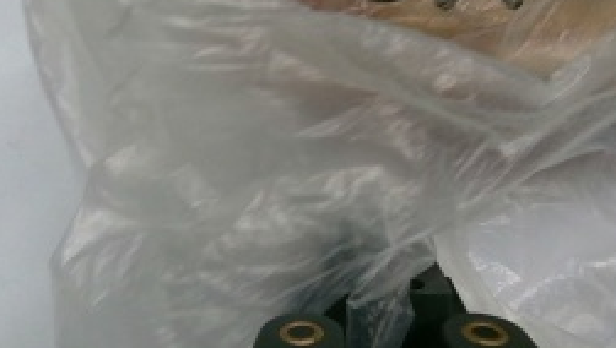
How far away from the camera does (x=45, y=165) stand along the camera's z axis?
182 millimetres

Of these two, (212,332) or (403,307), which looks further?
(212,332)

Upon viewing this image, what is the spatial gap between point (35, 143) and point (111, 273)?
6.5 cm

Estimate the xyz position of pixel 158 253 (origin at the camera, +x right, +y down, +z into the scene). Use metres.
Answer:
(-0.042, 0.023, 0.149)

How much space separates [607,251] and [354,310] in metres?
0.13

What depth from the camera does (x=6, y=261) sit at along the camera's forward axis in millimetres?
163

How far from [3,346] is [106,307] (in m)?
0.03

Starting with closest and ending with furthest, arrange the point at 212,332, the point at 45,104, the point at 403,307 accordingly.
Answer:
the point at 403,307, the point at 212,332, the point at 45,104

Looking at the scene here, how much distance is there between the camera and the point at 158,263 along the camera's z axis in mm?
148

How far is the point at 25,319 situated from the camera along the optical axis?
0.15 m

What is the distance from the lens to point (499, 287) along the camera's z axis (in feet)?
0.57

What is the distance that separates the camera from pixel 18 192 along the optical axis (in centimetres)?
17.6

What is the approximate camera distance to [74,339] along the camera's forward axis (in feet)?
0.47

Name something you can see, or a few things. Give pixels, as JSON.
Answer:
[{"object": "plastic bag", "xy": [305, 170]}]

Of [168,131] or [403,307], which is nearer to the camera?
[403,307]

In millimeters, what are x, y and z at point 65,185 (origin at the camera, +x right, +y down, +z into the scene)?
(-81, 4, 178)

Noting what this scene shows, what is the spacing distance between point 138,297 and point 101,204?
31 millimetres

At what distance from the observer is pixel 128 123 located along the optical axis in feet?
0.53
